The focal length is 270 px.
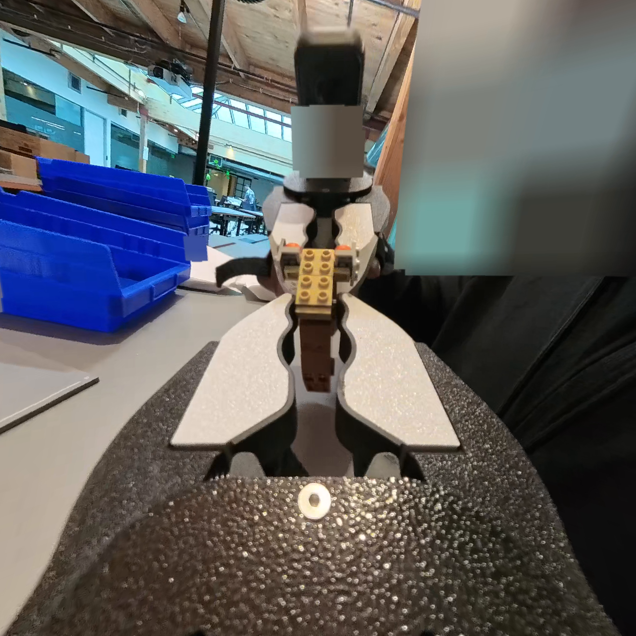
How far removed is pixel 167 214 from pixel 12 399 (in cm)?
51.3

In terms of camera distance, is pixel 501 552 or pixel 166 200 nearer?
pixel 501 552

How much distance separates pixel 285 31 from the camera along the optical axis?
3.799 metres

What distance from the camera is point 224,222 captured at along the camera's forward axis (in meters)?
4.697

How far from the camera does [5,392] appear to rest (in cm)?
19.7

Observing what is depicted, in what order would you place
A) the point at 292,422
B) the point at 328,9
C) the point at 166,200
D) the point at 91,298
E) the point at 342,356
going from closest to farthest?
the point at 292,422 < the point at 342,356 < the point at 91,298 < the point at 166,200 < the point at 328,9

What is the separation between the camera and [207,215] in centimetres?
73.9

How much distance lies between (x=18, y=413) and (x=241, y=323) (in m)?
0.202

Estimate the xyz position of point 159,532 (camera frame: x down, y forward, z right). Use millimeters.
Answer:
(36, 45, -27)

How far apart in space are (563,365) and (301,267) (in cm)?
20.3

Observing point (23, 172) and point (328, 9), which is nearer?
point (23, 172)

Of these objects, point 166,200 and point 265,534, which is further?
point 166,200

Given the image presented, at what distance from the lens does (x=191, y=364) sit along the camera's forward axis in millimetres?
84

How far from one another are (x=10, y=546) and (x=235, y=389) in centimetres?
15.9

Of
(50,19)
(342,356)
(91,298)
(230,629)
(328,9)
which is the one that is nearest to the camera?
(230,629)

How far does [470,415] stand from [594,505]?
0.143 m

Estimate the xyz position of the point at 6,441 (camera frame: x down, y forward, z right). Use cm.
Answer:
(7.8, 16.9, -19.7)

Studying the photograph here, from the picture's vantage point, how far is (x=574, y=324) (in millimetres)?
198

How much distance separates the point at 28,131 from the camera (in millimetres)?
2075

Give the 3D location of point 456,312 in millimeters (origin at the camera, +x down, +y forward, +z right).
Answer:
(-7, 317, 163)

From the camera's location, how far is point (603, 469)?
0.461ft

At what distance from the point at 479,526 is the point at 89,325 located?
1.249 ft

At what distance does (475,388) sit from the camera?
255 mm
